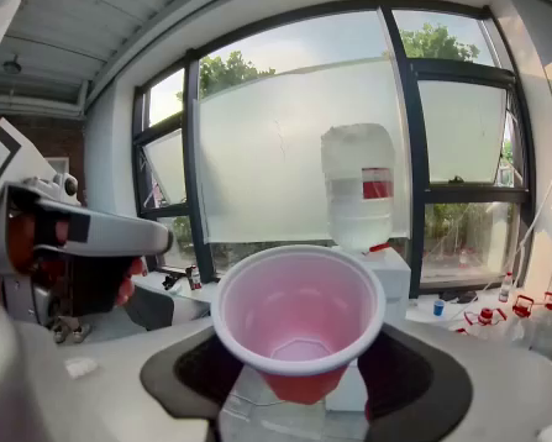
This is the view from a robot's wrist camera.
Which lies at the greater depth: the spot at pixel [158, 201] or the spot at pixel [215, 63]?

The spot at pixel [158, 201], I'd say.

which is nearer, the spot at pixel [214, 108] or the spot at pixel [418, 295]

It looks like the spot at pixel [418, 295] is nearer.

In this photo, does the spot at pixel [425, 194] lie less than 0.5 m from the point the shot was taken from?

No

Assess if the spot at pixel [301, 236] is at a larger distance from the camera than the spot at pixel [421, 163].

Yes

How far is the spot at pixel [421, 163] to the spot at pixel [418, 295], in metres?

The distance is about 0.84 m.

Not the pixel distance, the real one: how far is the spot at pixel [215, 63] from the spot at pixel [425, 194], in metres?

The distance is about 1.97 m.

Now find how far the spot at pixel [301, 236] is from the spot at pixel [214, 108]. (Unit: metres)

They're about 1.30 m apart.

